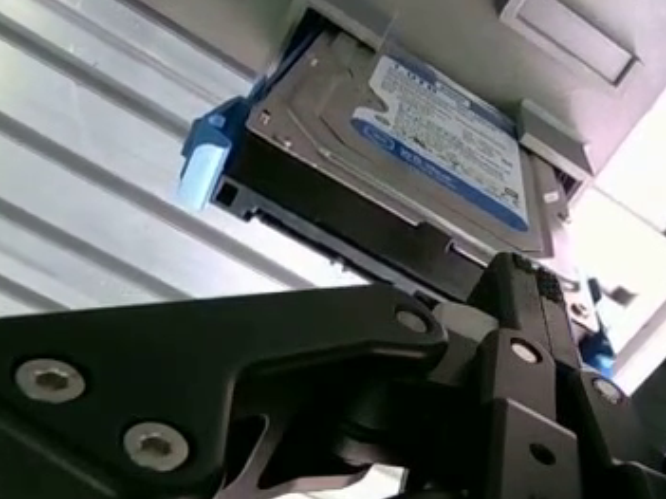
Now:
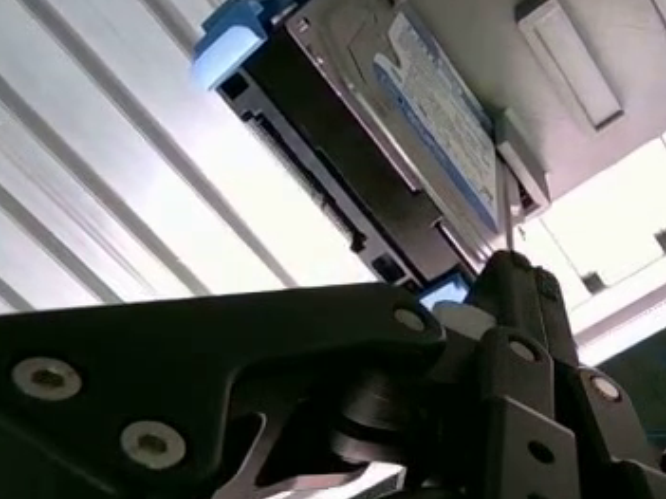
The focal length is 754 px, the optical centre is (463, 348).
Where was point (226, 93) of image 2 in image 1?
[222, 203]
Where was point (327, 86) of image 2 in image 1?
[302, 163]
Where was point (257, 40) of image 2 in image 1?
[222, 151]
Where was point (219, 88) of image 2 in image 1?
[214, 201]
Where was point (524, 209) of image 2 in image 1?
[567, 191]
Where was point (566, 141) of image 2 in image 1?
[591, 108]
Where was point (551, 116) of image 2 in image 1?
[568, 90]
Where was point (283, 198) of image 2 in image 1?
hidden
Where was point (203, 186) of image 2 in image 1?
[283, 275]
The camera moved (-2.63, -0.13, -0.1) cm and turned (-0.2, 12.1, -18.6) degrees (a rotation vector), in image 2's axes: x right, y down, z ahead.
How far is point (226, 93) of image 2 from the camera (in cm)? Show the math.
Match in image 1: (222, 203)
Lens distortion: small
Without the rotation = (222, 203) rotated by (0.2, -12.1, 18.6) degrees = (101, 85)
Shift in x = 101 - 226 = -125 px
Pixels from centre = 101 - 463 = -362 px
Depth = (focal length * move right - pixels from centre * move ahead) / shift = (754 * (-2.63) - (-362) * (-0.1)) / (-125) = (-1983.02 - 36.2) / (-125) = -2019.22 / (-125) = 16.2 cm
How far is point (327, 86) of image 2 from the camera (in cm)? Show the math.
Match in image 1: (302, 163)
Lens distortion: small
Without the rotation = (302, 163) rotated by (0.2, -12.1, 18.6) degrees = (202, 78)
Shift in x = 202 - 327 = -125 px
Pixels from centre = 202 - 463 = -261 px
Depth = (focal length * move right - pixels from centre * move ahead) / shift = (754 * (-2.63) - (-261) * (-0.1)) / (-125) = (-1983.02 - 26.1) / (-125) = -2009.12 / (-125) = 16.1 cm
